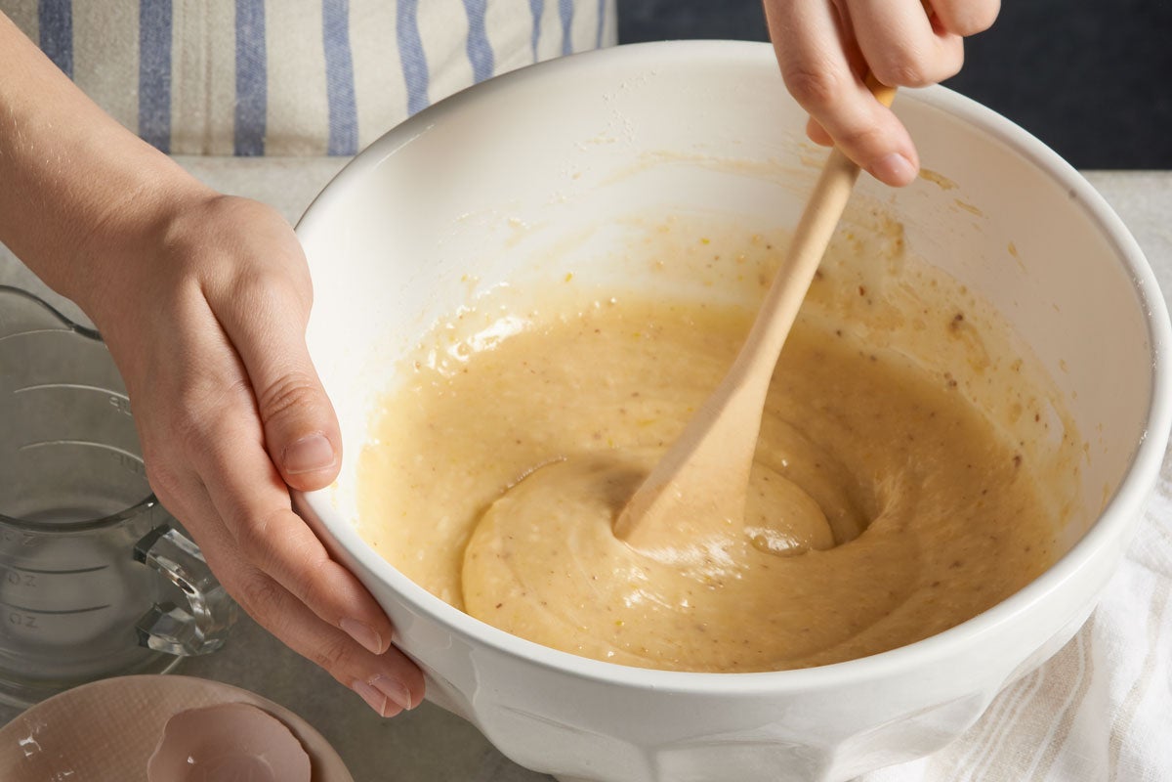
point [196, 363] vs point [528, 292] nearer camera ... point [196, 363]
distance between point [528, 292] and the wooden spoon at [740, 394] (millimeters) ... 133
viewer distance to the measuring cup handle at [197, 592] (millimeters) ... 645
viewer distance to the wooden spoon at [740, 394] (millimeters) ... 655
